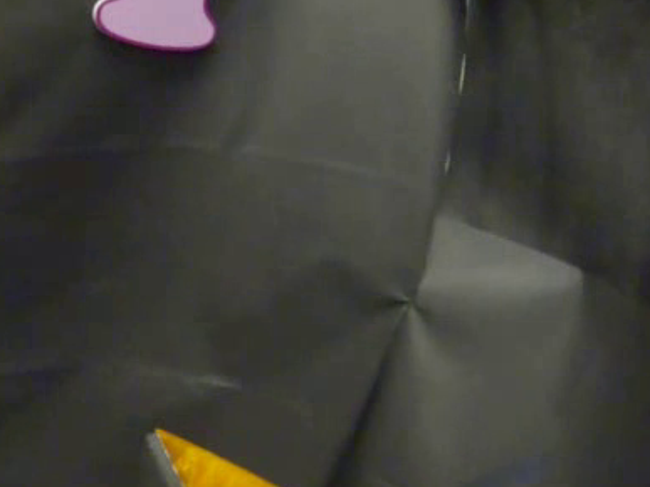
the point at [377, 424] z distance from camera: 28 in
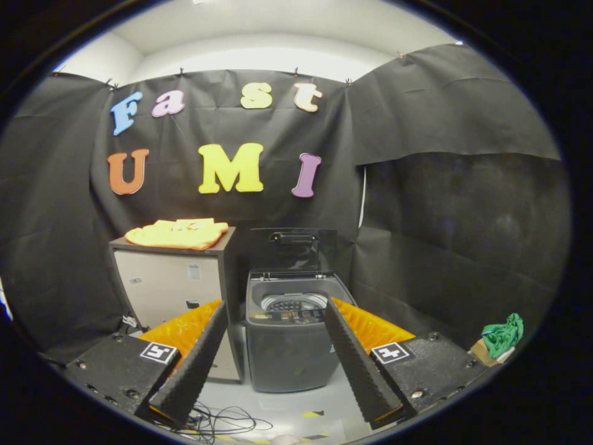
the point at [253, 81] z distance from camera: 36 in
